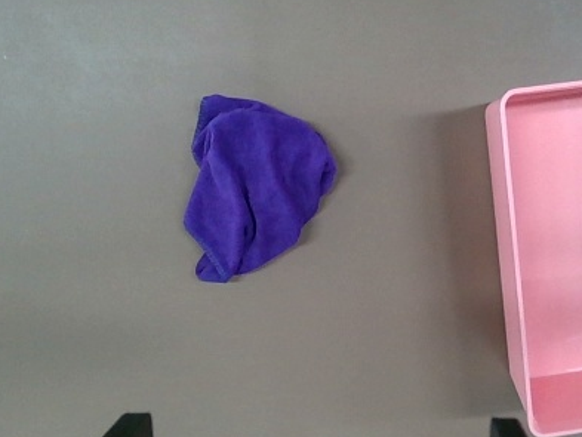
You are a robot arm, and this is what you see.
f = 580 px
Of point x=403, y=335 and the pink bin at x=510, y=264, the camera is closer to the pink bin at x=510, y=264.
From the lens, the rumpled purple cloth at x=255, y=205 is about 570mm away.
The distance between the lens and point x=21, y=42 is 594mm.
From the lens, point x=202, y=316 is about 625mm away.
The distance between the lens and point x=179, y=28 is 576mm.
